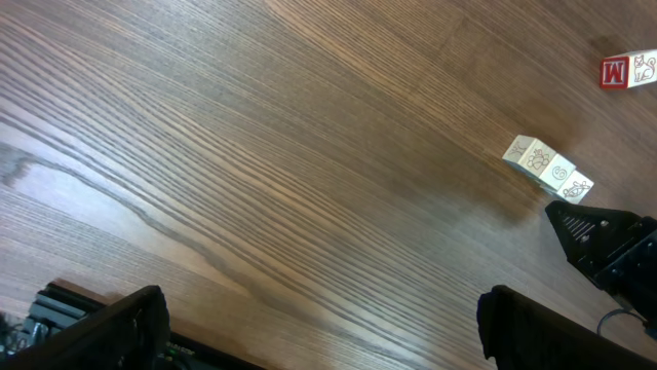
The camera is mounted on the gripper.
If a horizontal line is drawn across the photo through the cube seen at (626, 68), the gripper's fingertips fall below it.
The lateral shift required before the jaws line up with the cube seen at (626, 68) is 28.8 centimeters right.
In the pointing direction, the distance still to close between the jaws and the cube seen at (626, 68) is 26.7 centimeters.
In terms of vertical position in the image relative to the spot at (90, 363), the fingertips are further up.
